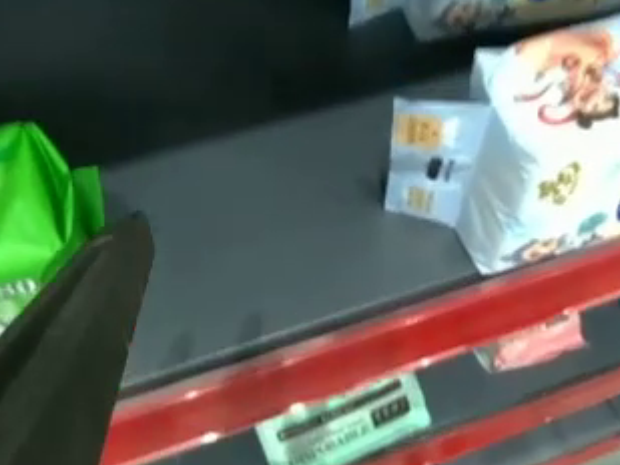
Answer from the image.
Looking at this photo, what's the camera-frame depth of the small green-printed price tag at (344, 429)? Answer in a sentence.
Looking through the camera, the small green-printed price tag at (344, 429) is about 68.8 centimetres away.
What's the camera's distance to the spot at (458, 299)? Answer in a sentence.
From the lens, the spot at (458, 299) is about 35.3 centimetres away.
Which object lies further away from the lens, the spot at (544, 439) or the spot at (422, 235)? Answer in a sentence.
Between the spot at (544, 439) and the spot at (422, 235), the object deeper in the scene is the spot at (544, 439).
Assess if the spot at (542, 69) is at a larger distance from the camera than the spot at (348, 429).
no
